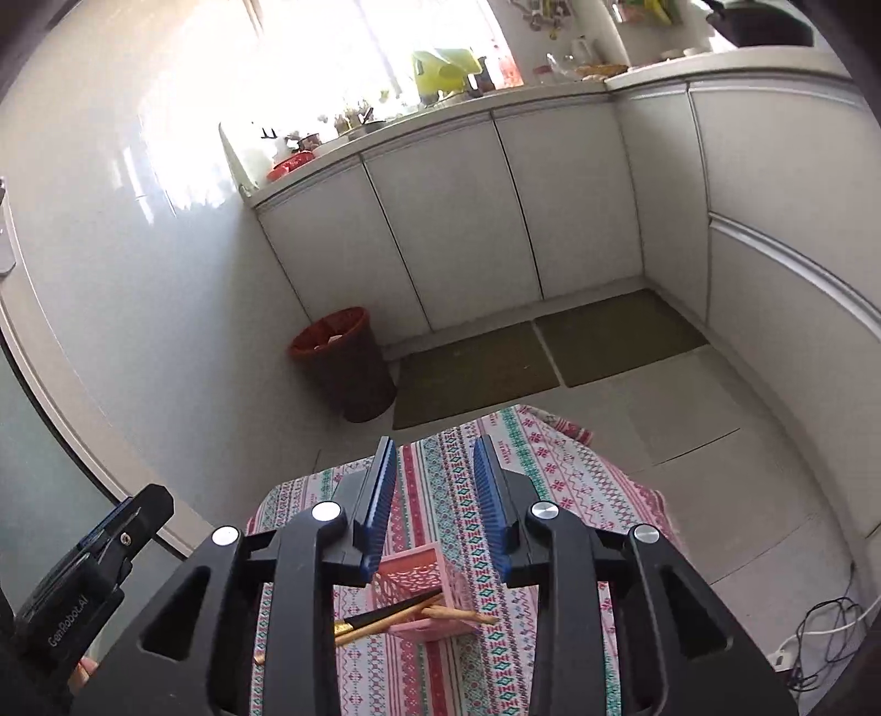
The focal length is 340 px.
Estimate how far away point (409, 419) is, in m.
1.004
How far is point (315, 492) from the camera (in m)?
0.508
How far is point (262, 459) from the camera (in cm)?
74.9
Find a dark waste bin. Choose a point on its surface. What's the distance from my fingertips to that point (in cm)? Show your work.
Where the fingertips would meet: pixel (437, 457), depth ≈ 12.9 cm
Dark waste bin: pixel (337, 351), depth ≈ 91.6 cm
Forward = object depth - fingertip depth = 91.6 - 12.9 = 78.7 cm
Right of the fingertips ≈ -27.0 cm
Down from the fingertips ≈ -7.2 cm
Distance = √(forward² + right² + down²) = √(78.7² + (-27.0)² + (-7.2)²) = 83.5 cm
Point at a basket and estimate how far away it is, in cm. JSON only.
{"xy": [417, 570], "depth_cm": 29.0}
